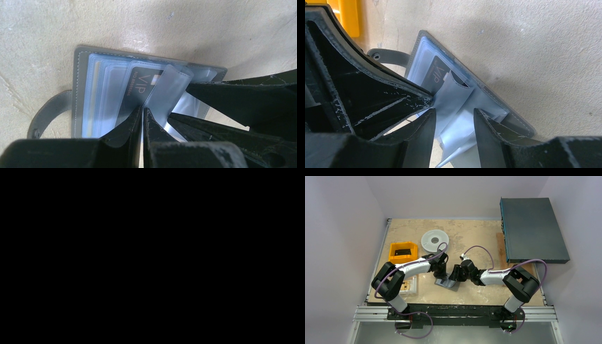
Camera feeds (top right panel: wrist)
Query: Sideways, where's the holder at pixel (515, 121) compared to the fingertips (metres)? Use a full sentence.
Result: Taken left-right from the claw, the holder at pixel (515, 121) is located 0.052 m to the right.
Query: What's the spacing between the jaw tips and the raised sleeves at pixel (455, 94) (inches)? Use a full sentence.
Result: Right now, the raised sleeves at pixel (455, 94) is 0.7 in from the gripper tips.
